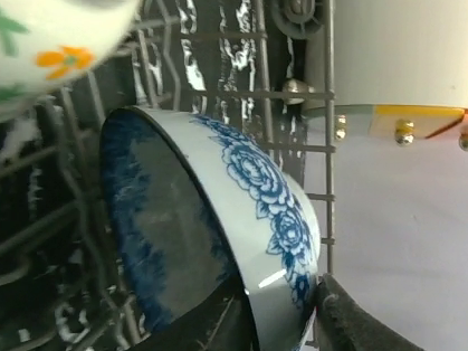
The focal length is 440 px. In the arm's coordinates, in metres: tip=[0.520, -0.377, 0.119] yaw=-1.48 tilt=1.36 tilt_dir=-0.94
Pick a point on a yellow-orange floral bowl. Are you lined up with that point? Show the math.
Yellow-orange floral bowl: at (29, 19)
Where the gripper would land, going straight down: (44, 251)
Offset right in the image ~ -0.045 m
Offset up in the image ~ 0.078 m
Image right, in the arm's axes = (cos(yaw), sin(yaw)) = (cos(-1.48), sin(-1.48)) = (0.091, -0.996)
Image up, in the arm's axes = (-sin(yaw), cos(yaw)) = (0.996, 0.091)
Move = offset right * image right + offset up * image up = -0.045 * (0.091, -0.996) + 0.078 * (0.996, 0.091) = (0.074, 0.052) m
New position = tip + move = (0.520, -0.377) + (0.074, 0.052) = (0.594, -0.325) m
Distance to move = sqrt(0.074**2 + 0.052**2) = 0.090 m
Lined up (within 0.02 m)? 0.090 >= 0.02, so no
